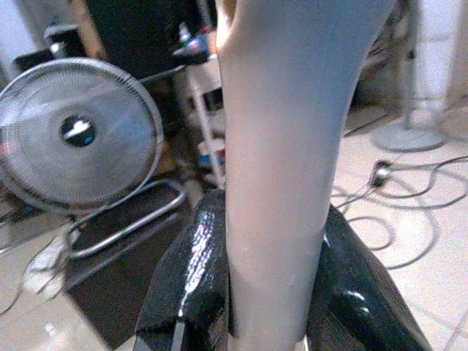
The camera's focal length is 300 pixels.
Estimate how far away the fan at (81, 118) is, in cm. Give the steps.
Real size ~ 42.8 cm
Edge pixels: (81, 58), (81, 213)
Apparent size = 213 - 58 = 155 px
Depth = focal length * real size / apparent size = 300 * 42.8 / 155 = 82.8 cm
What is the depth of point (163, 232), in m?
0.867
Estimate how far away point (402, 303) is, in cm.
5.7
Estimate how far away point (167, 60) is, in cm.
105.6
